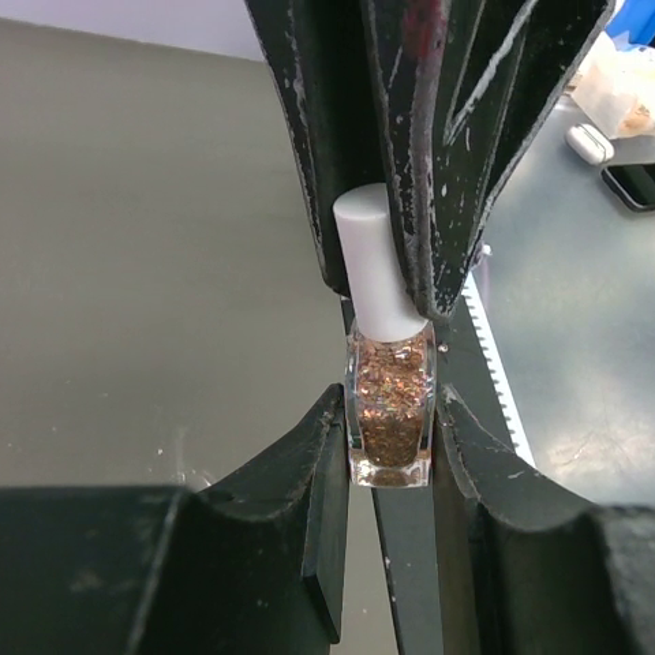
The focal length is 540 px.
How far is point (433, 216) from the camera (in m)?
0.095
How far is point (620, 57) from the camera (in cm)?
72.7
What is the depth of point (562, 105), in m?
0.740
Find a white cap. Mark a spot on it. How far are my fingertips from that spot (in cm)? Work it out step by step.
Where the fingertips would meet: pixel (391, 397), depth ≈ 14.9 cm
White cap: pixel (388, 317), depth ≈ 11.1 cm
Forward = object depth - fingertip depth = 11.1 - 14.9 = -3.8 cm
Right of the fingertips ≈ -0.1 cm
Down from the fingertips ≈ -2.1 cm
Total distance = √(forward² + right² + down²) = √((-3.8)² + (-0.1)² + (-2.1)²) = 4.3 cm
